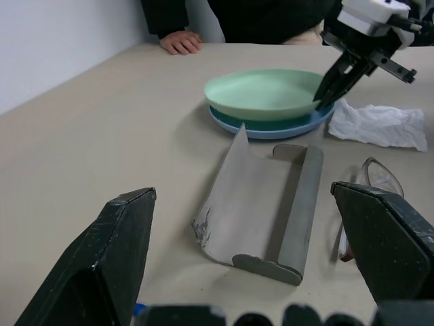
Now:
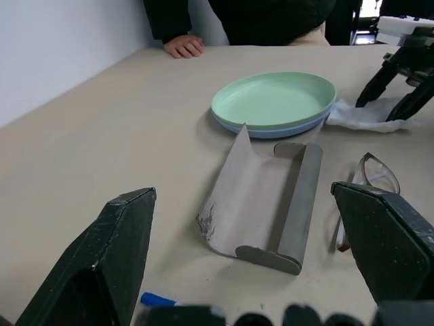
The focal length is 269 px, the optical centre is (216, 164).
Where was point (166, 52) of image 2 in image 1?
[162, 48]
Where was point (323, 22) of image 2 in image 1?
[321, 22]
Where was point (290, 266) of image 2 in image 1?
[290, 277]
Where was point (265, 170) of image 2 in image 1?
[264, 172]
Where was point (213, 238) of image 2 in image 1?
[208, 244]
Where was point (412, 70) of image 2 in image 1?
moved
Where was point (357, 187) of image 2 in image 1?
on the gripper
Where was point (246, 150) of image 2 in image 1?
[244, 152]
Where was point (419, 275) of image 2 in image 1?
on the gripper
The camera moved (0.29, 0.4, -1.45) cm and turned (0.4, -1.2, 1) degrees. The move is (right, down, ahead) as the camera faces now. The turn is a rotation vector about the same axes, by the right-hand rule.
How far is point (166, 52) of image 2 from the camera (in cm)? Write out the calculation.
In image 1: (162, 48)
Lens distortion: small
Corrected for the turn = (162, 48) rotated by (-0.4, 1.2, -1) degrees = (166, 52)
Disparity in x = 166 - 166 = 0 px, too small to triangulate
Depth ≈ 78.0 cm
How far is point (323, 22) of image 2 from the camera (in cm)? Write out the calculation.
In image 1: (321, 22)
Lens distortion: small
Corrected for the turn = (321, 22) rotated by (-0.4, 1.2, -1) degrees = (325, 21)
Disparity in x = 325 - 323 = 2 px, too small to triangulate
Depth ≈ 82.4 cm
